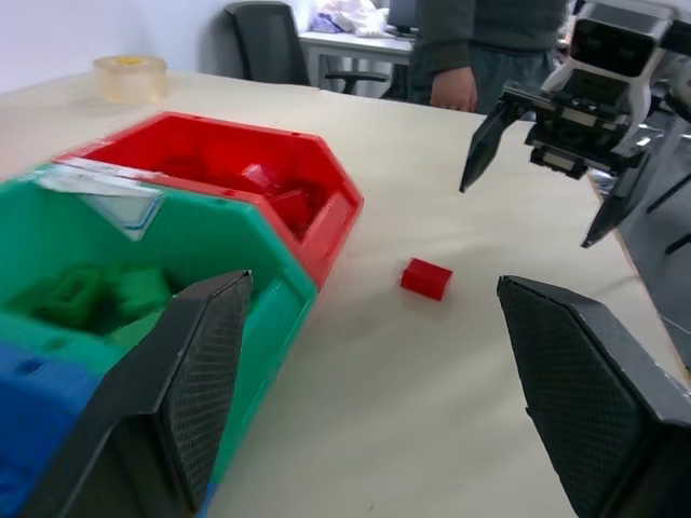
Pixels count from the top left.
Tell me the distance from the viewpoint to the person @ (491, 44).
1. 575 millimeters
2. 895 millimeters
2

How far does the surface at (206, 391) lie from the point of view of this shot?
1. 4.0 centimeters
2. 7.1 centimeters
2

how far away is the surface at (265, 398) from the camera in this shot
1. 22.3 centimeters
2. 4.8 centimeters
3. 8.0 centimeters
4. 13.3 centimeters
1

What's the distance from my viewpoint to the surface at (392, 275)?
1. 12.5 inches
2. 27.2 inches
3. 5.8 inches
1

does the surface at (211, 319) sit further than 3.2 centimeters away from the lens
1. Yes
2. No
1

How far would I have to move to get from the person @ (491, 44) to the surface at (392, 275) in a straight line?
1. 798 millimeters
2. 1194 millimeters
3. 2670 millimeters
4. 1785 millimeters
1

